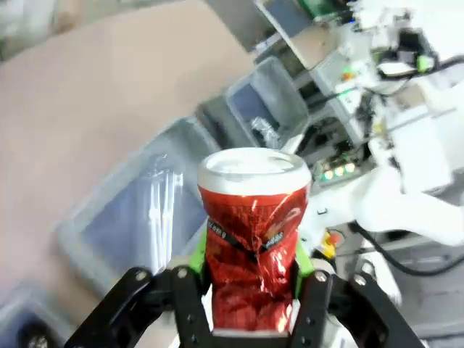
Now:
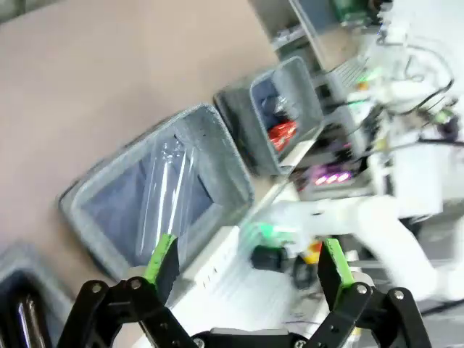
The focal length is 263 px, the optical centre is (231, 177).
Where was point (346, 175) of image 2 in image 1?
[352, 165]
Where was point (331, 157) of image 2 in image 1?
[332, 151]
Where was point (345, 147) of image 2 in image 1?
[344, 138]
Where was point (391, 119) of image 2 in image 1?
[385, 103]
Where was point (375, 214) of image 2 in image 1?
[380, 195]
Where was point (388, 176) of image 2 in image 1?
[394, 158]
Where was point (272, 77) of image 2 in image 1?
[251, 81]
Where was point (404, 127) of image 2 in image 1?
[398, 107]
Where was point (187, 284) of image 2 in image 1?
hidden
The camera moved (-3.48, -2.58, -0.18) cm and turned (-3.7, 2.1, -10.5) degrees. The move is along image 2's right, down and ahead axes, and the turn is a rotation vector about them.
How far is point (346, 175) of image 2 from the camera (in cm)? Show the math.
Match in image 1: (352, 165)
Lens distortion: too large to triangulate
Estimated depth ≈ 219.3 cm
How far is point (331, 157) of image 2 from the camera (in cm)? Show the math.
Match in image 1: (332, 151)
Lens distortion: too large to triangulate
Estimated depth ≈ 181.8 cm
